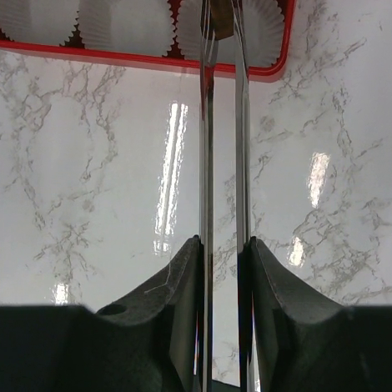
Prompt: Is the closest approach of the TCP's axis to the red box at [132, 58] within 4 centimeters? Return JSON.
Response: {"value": false}

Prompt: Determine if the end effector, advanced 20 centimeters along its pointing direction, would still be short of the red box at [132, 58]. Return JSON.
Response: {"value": false}

